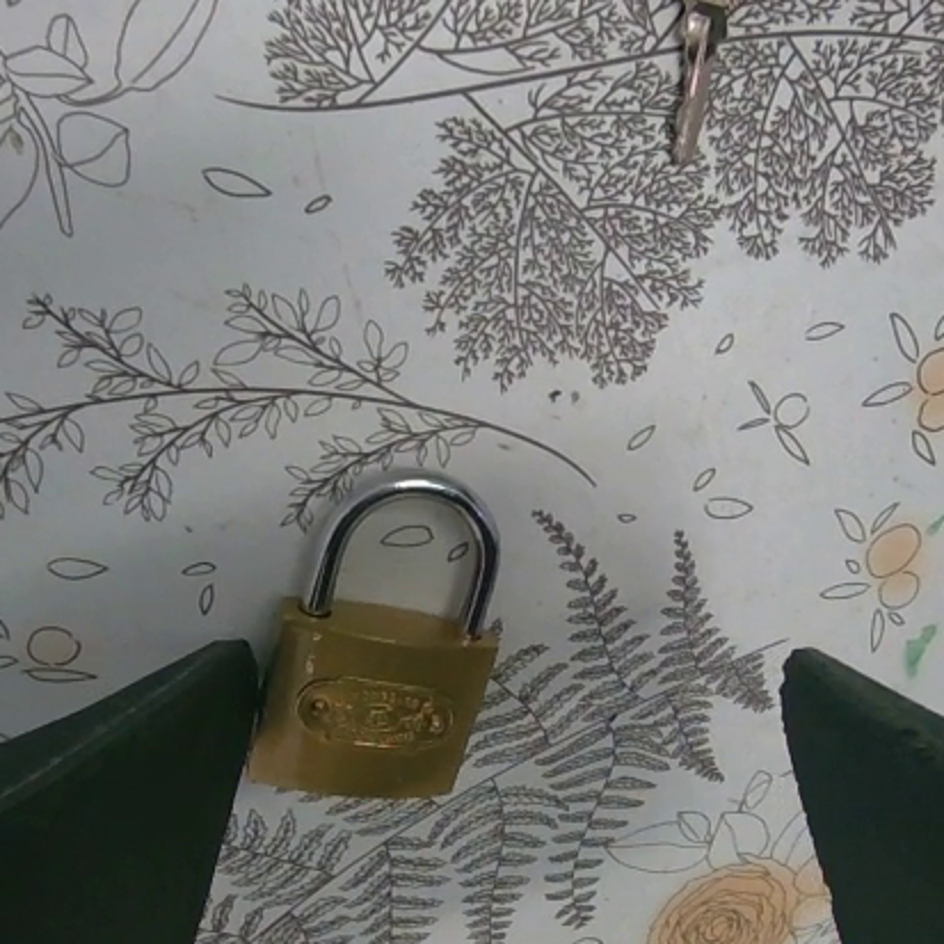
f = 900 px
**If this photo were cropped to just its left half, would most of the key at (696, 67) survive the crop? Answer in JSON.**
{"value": "no"}

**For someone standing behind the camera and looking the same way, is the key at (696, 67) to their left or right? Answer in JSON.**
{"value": "right"}

